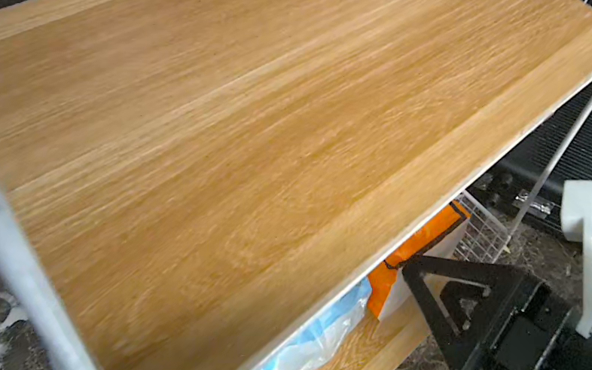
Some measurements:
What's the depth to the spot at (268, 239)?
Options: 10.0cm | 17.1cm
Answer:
17.1cm
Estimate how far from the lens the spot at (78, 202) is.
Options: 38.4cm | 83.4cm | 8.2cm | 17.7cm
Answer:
17.7cm
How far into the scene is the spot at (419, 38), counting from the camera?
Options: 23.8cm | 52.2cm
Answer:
23.8cm
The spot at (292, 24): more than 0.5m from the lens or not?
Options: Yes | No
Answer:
No
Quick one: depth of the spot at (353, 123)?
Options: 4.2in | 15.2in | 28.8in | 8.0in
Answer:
8.0in
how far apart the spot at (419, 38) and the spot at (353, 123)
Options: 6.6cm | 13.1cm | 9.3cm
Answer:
6.6cm
